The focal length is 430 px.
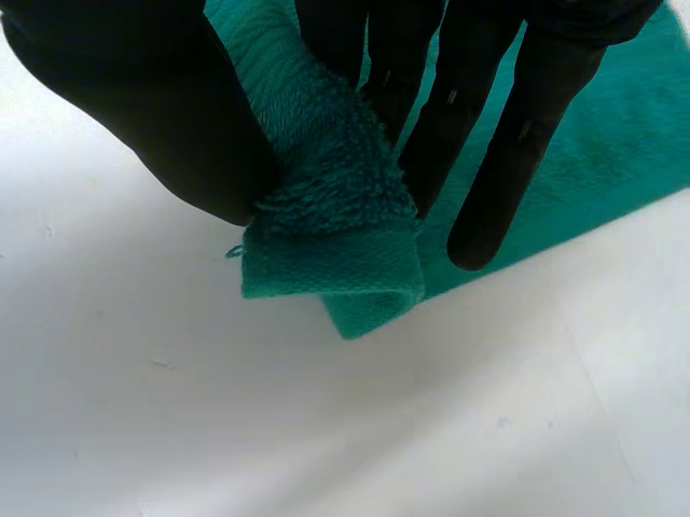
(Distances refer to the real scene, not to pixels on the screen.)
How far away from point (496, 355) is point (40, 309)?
0.255 meters

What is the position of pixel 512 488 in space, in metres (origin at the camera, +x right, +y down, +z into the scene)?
(0.100, 0.136, 0.244)

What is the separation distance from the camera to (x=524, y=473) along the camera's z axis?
24.6 centimetres

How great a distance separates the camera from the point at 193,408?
0.754 ft

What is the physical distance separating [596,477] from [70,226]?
1.101 ft

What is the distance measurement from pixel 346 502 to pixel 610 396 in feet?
0.556

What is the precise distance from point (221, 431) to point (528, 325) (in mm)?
186

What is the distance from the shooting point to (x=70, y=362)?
0.226m

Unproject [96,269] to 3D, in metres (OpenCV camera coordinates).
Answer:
(-0.133, 0.008, 0.230)

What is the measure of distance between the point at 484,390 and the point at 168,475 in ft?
0.596

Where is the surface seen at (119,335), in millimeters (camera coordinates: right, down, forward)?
(-120, 44, 229)

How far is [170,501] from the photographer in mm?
226

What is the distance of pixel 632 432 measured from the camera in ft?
0.838

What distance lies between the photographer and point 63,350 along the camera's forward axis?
8.88 inches

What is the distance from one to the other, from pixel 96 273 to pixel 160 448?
0.101m

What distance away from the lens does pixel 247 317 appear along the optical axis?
236mm

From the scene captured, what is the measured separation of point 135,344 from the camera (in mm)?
229

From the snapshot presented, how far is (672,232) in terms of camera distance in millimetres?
265
